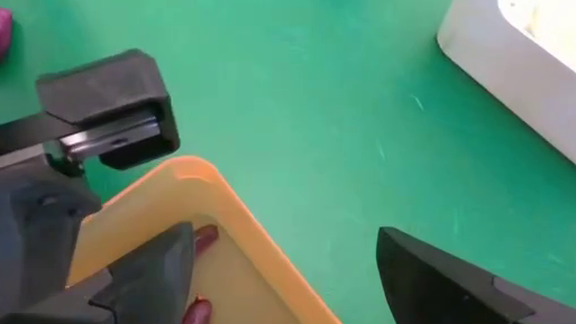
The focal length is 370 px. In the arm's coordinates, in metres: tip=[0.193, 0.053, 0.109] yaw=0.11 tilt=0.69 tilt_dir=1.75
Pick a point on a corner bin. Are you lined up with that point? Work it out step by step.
Corner bin: at (272, 320)
Where the gripper would land if it went straight down: (286, 257)
Offset right in the picture: about -0.007 m
Offset up in the picture: about -0.028 m
Picture right, in the arm's axes = (cos(yaw), sin(yaw)) = (cos(0.11), sin(0.11)) = (0.994, 0.110)
Picture up, in the arm's axes = (-sin(yaw), cos(yaw)) = (-0.110, 0.994)
Move = offset right * picture right + offset up * picture up = -0.007 * (0.994, 0.110) + (-0.028) * (-0.110, 0.994) = (-0.004, -0.029) m
Target = tip + move = (0.193, 0.053) + (-0.004, -0.029) = (0.189, 0.024) m
Distance to move = sqrt((-0.004)^2 + (-0.029)^2) = 0.029 m
Lined up (within 0.02 m)? 0.029 >= 0.02, so no
